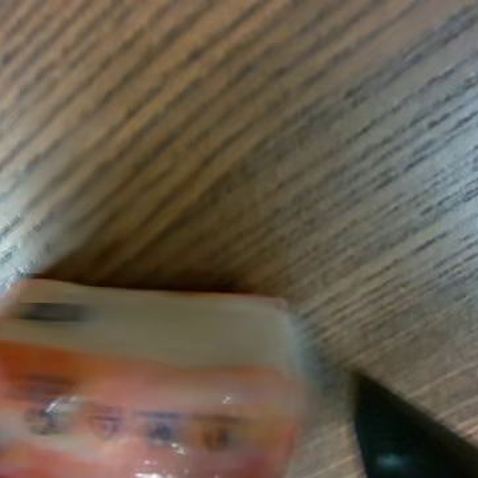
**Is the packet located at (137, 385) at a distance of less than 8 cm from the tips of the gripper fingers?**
yes

